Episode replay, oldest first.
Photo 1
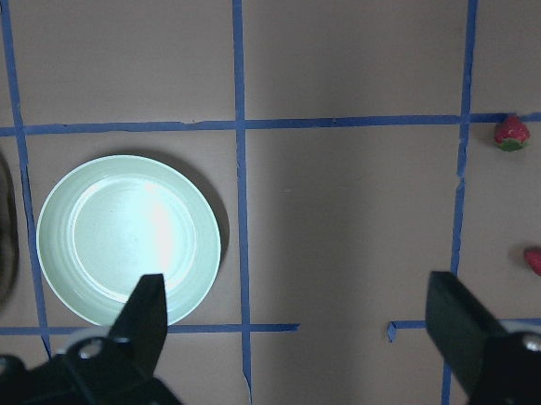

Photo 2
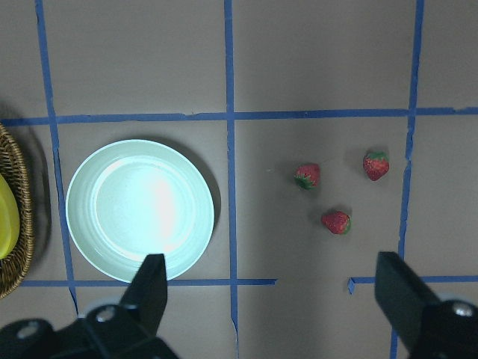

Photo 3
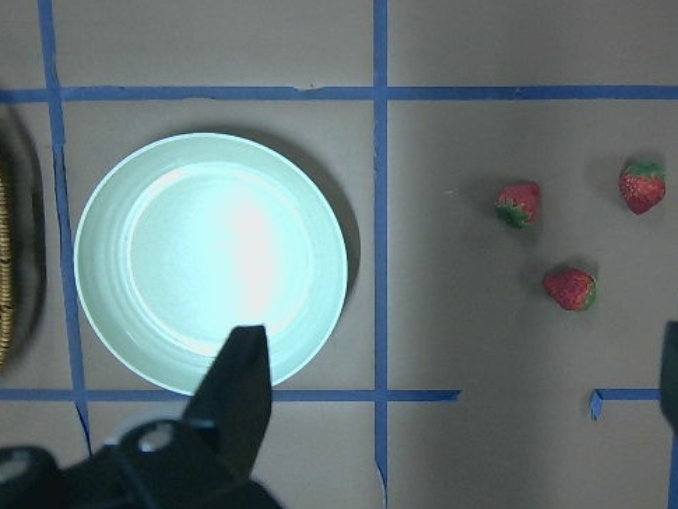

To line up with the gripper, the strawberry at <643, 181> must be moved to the left in this image.
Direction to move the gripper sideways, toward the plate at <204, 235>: left.
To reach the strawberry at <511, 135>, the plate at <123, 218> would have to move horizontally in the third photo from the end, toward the right.
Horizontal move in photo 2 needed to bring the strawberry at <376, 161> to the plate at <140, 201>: left.
